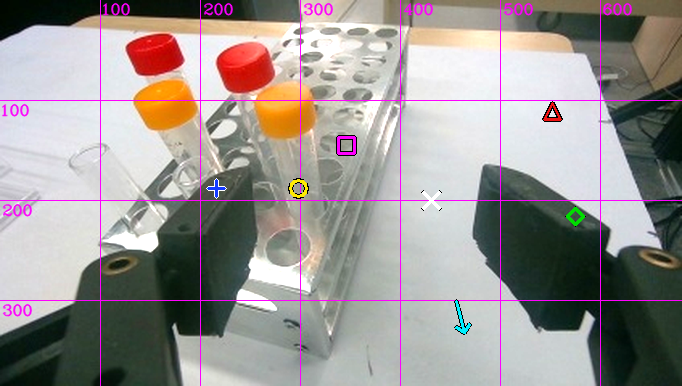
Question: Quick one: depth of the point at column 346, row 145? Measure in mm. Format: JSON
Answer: {"answer_mm": 187}

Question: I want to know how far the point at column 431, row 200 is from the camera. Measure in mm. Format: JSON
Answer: {"answer_mm": 254}

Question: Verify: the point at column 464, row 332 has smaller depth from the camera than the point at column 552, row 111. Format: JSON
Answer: {"answer": true}

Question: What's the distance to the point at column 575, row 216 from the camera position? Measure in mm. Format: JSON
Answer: {"answer_mm": 71}

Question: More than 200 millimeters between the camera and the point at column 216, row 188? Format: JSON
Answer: {"answer": false}

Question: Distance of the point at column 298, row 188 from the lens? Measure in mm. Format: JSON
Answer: {"answer_mm": 146}

